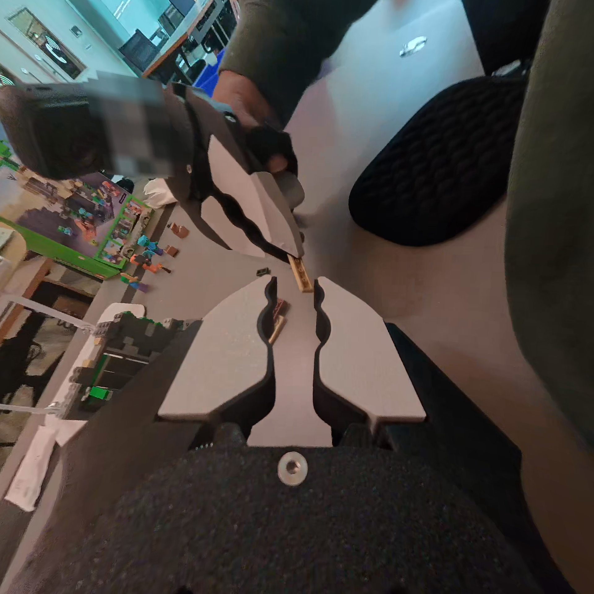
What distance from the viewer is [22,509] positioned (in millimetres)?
351

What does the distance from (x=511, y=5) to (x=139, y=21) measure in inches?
254.75

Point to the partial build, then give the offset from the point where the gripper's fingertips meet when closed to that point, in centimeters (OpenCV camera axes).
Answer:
(128, 347), offset (-19.4, 6.7, 14.5)

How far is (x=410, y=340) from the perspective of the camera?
8.7cm

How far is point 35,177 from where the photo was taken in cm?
45.8

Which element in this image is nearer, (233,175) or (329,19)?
(233,175)

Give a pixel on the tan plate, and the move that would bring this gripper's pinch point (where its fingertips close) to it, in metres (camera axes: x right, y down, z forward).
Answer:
(301, 274), offset (0.004, -0.005, 0.014)

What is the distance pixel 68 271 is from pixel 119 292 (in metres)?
3.824

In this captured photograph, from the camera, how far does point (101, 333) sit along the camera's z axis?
26.2 cm

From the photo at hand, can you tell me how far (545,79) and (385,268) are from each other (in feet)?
0.450

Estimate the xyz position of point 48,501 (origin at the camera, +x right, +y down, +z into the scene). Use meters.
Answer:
(-0.328, 0.270, 0.329)

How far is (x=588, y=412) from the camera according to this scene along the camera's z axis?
109 mm

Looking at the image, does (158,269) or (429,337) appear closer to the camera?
(429,337)

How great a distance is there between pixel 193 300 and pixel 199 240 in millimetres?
128

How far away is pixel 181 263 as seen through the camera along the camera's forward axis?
0.429 meters

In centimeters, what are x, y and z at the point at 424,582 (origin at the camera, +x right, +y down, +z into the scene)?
(1.9, 4.2, 3.7)

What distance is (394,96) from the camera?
1.069 ft

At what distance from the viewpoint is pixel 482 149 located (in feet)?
0.667

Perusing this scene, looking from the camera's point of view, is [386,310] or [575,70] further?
[386,310]
